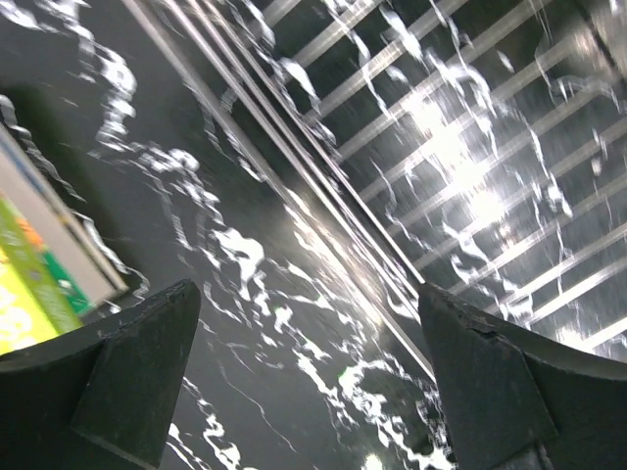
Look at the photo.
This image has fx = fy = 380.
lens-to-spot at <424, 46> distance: 24.4 cm
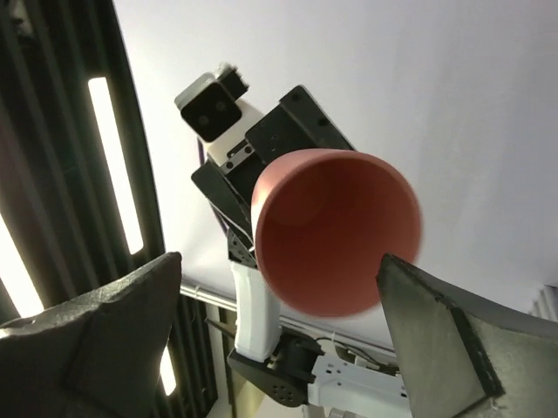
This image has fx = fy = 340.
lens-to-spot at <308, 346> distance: 52.8 cm
